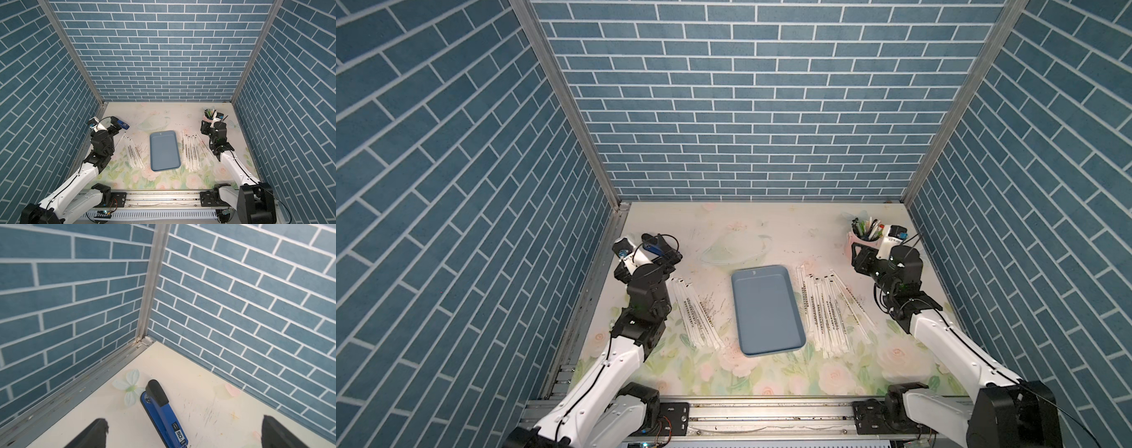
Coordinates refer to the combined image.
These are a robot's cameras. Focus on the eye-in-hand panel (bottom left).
How far forward must the end effector still travel before its fingertips draw level with the blue-and-black stapler at x=165, y=418?
A. 26 centimeters B. 16 centimeters C. 44 centimeters
Answer:
B
Sideways, where's the blue-and-black stapler at x=165, y=418 compared to the fingertips?
A. 4 centimeters right B. 4 centimeters left
Answer:
B
